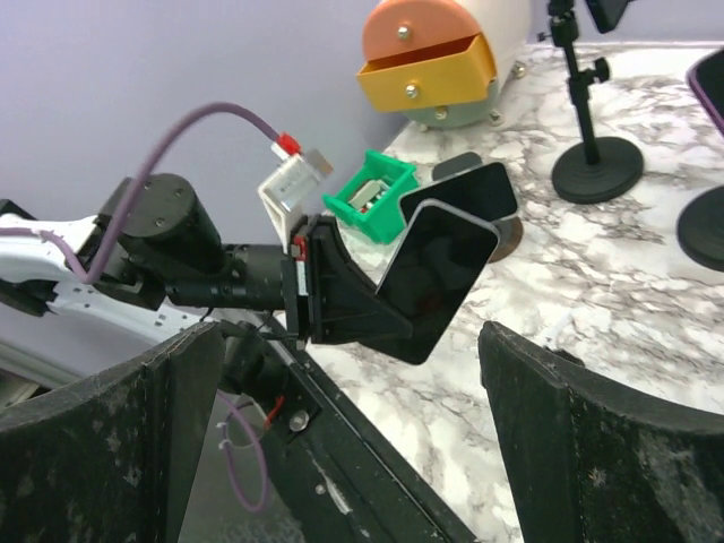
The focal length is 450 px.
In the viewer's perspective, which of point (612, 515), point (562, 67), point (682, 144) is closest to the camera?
point (612, 515)

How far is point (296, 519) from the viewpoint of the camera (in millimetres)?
535

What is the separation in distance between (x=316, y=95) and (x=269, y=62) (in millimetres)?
105

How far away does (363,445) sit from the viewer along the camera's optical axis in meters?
0.549

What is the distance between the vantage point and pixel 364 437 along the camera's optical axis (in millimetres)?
556

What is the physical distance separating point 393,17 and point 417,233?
473mm

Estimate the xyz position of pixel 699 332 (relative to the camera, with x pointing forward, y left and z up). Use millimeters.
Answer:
(429, -327, -56)

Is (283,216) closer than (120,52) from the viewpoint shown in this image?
Yes

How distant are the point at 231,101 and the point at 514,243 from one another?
52.3cm

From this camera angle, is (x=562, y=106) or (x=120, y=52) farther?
(x=562, y=106)

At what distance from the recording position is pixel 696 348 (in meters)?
0.423

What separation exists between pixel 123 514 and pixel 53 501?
2.3 cm

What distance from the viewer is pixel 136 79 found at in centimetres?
66.4

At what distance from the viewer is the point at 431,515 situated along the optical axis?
0.465 m

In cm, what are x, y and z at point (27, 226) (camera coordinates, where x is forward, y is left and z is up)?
(43.7, 33.7, 4.8)

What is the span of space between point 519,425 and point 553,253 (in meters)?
0.501

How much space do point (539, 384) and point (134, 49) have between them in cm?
75.8

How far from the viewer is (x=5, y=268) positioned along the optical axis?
1.524 ft

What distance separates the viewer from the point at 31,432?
0.214 ft

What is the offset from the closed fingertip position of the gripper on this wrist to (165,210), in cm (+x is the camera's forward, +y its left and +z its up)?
(15.4, 13.1, 6.3)

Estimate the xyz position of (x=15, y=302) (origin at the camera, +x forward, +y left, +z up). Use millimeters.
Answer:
(510, 408, -32)

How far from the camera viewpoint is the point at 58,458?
0.232 feet

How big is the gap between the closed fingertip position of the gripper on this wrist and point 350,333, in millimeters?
238

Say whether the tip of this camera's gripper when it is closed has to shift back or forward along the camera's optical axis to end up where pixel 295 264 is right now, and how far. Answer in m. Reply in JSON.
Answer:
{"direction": "forward", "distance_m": 0.193}

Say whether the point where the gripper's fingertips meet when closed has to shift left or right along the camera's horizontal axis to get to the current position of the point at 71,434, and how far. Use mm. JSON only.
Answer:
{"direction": "left", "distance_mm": 44}

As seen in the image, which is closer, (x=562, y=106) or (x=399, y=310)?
(x=399, y=310)

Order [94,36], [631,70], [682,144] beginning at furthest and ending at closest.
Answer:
[631,70] > [94,36] > [682,144]
